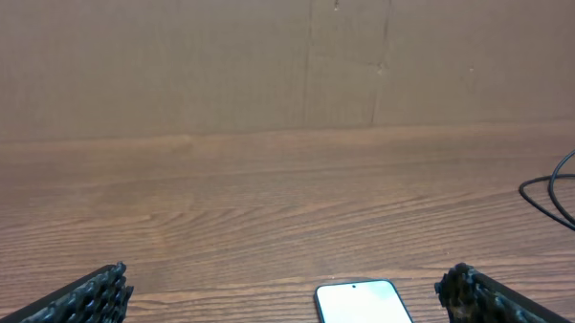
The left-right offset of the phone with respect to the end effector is 7.8 cm to the right.
